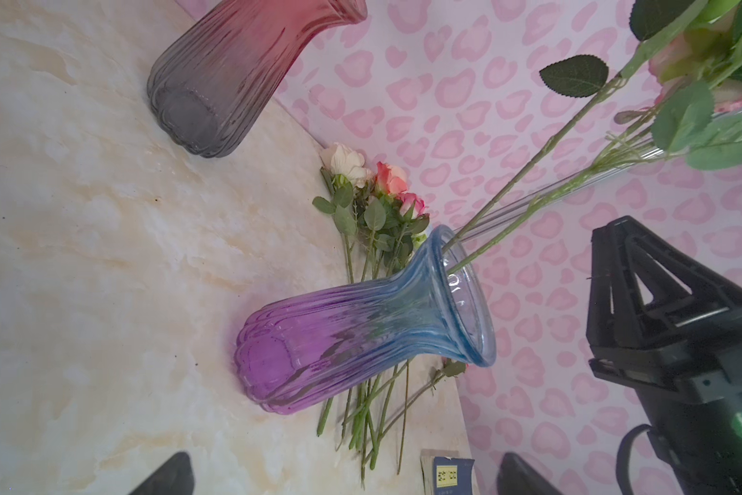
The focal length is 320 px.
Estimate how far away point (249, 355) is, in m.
0.296
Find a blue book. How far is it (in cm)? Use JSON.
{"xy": [448, 472], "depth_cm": 56.6}
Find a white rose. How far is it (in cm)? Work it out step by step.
Position in the image: (342, 160)
Opposite edges: (322, 150), (370, 177)
Size in pixels = √((370 − 322)² + (177 − 150)²) = 55 px
Physical size ≈ 9.9 cm
Depth = focal length × physical size / size in pixels = 320 × 9.9 / 55 = 57.6 cm
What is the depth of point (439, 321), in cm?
20.7
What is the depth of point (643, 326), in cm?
20.2
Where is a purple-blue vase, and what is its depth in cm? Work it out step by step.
Position in the image: (317, 342)
Opposite edges: (248, 395), (480, 288)
Size in pixels = √((480 − 248)² + (395 − 288)²) = 255 px
Physical size ≈ 22.5 cm
Depth = focal length × physical size / size in pixels = 320 × 22.5 / 255 = 28.2 cm
